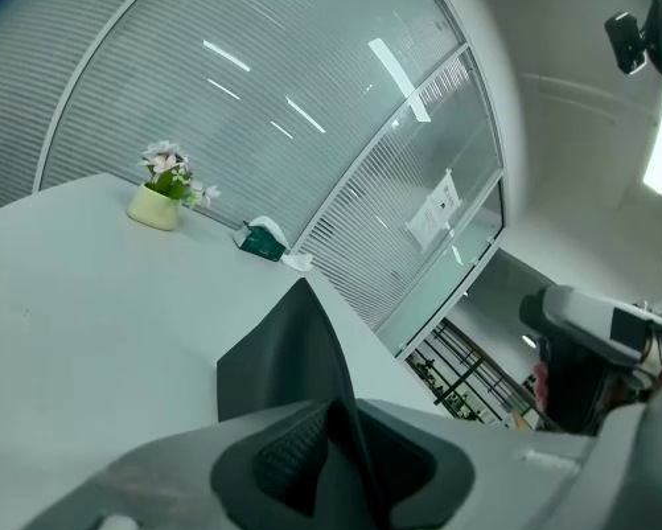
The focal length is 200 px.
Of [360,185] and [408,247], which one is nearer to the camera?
[360,185]

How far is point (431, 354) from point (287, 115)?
9.201 ft

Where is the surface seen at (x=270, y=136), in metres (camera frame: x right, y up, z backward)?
(-0.214, 0.466, -0.659)

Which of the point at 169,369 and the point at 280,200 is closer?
the point at 169,369

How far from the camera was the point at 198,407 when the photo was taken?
0.136m

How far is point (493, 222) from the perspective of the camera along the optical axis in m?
1.773

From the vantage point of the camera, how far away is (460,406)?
181.5 centimetres

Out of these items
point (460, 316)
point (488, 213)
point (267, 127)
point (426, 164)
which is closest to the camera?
point (267, 127)

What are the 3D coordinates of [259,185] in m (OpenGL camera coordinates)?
(-0.267, 0.306, -0.727)

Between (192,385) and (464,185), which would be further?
(464,185)

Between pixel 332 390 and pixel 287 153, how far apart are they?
0.807 meters

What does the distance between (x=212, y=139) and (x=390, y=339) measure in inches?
79.86

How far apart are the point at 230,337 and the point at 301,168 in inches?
27.89

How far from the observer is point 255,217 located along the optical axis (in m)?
0.775

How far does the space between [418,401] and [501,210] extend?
7.445ft

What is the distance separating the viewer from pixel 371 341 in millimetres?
581

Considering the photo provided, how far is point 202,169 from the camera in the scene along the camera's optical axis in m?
0.605

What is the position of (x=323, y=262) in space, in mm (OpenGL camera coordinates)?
(-40, 14, -1024)

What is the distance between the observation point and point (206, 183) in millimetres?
632

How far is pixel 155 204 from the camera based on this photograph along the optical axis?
354 millimetres

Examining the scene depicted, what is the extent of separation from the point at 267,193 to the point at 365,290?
2.723ft

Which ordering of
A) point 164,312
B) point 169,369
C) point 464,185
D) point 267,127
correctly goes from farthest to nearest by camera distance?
point 464,185 → point 267,127 → point 164,312 → point 169,369

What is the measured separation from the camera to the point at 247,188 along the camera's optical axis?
71.0cm
